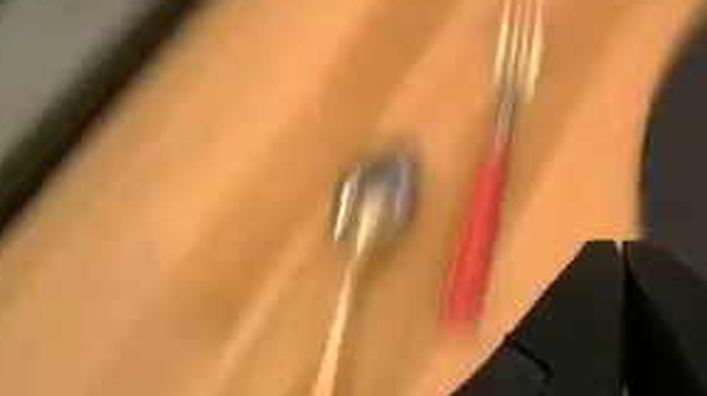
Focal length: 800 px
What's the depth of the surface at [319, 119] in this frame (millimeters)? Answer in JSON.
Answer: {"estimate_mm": 458}
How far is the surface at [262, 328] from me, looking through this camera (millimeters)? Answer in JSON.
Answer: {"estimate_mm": 413}
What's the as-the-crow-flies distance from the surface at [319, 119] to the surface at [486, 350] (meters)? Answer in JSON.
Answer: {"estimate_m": 0.164}
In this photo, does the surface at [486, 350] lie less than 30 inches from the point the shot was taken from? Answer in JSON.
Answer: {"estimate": true}
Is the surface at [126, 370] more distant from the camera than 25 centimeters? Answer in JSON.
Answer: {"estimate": true}
